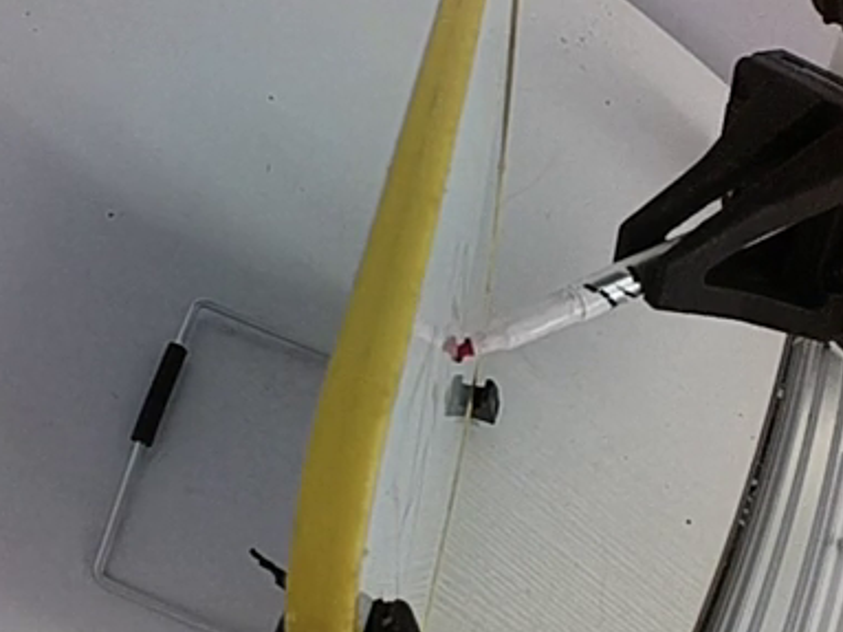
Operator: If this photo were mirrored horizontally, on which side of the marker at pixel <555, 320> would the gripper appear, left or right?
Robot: right
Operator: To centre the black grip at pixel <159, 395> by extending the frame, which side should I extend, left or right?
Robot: left
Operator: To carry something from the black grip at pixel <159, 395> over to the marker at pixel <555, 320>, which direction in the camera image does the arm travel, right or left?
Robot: right
